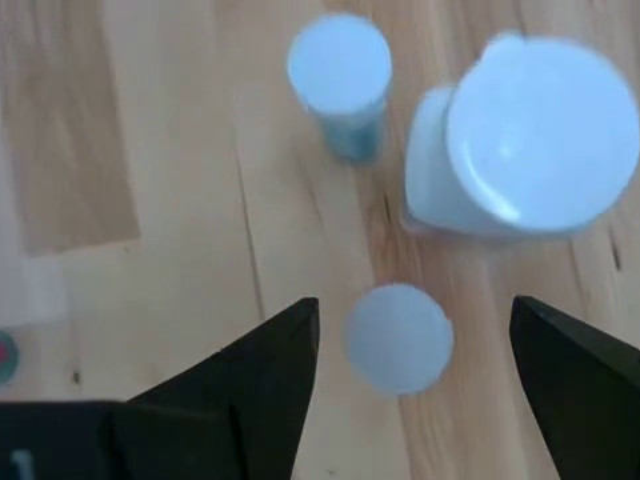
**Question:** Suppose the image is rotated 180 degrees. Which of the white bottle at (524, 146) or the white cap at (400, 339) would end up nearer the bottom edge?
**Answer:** the white bottle

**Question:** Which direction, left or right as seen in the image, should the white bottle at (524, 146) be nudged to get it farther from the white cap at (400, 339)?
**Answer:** right

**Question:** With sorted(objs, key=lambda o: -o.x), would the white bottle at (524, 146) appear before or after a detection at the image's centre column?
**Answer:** before

